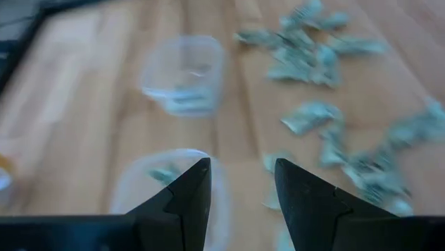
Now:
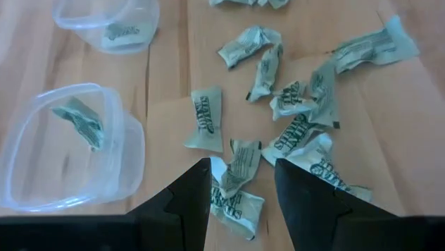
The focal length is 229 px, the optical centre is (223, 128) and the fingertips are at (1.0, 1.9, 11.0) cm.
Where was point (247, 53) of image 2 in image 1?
[311, 124]
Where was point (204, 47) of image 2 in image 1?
[266, 115]
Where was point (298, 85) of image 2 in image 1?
[363, 154]
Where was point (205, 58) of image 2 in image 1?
[269, 125]
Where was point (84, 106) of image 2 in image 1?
[176, 168]
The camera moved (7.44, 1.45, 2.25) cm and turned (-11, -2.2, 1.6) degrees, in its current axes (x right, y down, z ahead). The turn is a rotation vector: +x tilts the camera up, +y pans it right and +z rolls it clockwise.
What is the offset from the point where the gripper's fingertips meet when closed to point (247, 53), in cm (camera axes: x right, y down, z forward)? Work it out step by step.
Same point in image 1: (311, 124)
Lens distortion: small
Without the rotation = (311, 124) rotated by (11, 2.2, -1.6) degrees = (323, 76)
Parallax in x = 323 - 247 = 76 px
Pixels from centre = 323 - 223 = 100 px
Depth = (focal length · move right - pixels from centre · move ahead) / parallax = (229 · 7.44 - 100 · 2.25) / 76 = (1703.76 - 225) / 76 = 1478.76 / 76 = 19.5 cm
Right of the camera = (x - centre x) · depth / focal length = (247 - 223) · 19.5 / 229 = 2.0 cm
Down from the camera = (y - centre y) · depth / focal length = (53 - 128) · 19.5 / 229 = -6.4 cm
Offset = (right, down, depth) - fingertips = (2.0, -6.4, 19.5) - (1.0, 1.9, 11.0) = (1.0, -8.3, 8.5) cm
Between the fingers? no
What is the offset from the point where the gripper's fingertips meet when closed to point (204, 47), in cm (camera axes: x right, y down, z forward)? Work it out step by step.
Same point in image 1: (266, 115)
Lens distortion: small
Without the rotation = (266, 115) rotated by (11, 2.2, -1.6) degrees = (276, 68)
Parallax in x = 276 - 204 = 72 px
Pixels from centre = 276 - 223 = 53 px
Depth = (focal length · move right - pixels from centre · move ahead) / parallax = (229 · 7.44 - 53 · 2.25) / 72 = (1703.76 - 119.25) / 72 = 1584.51 / 72 = 22.0 cm
Right of the camera = (x - centre x) · depth / focal length = (204 - 223) · 22.0 / 229 = -1.8 cm
Down from the camera = (y - centre y) · depth / focal length = (47 - 128) · 22.0 / 229 = -7.8 cm
Offset = (right, down, depth) - fingertips = (-1.8, -7.8, 22.0) - (1.0, 1.9, 11.0) = (-2.8, -9.7, 11.0) cm
Between the fingers? no
